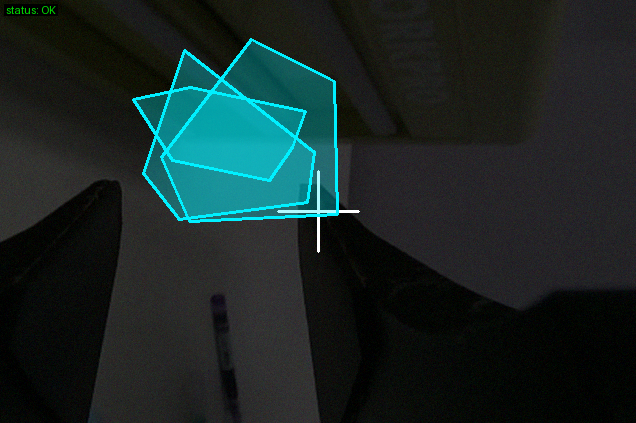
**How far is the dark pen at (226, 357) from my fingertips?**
Approximately 33.5 cm.

